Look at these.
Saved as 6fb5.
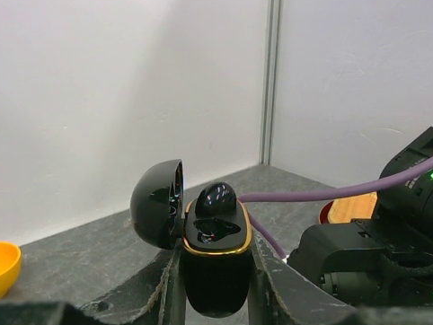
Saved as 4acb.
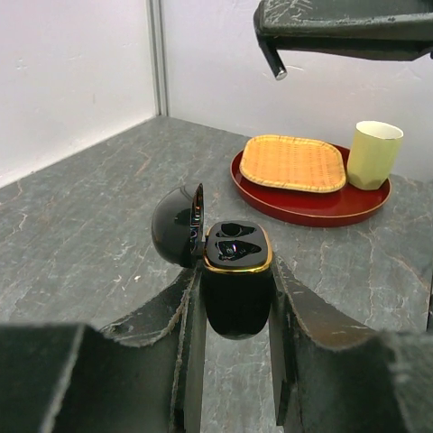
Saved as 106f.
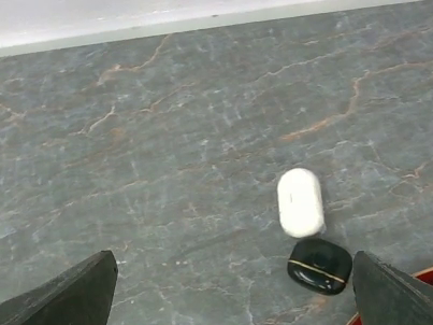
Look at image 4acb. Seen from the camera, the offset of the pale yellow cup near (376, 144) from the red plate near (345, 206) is 4.8 centimetres right, 10.6 centimetres up and 1.8 centimetres back.
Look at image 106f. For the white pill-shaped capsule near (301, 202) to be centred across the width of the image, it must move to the left.
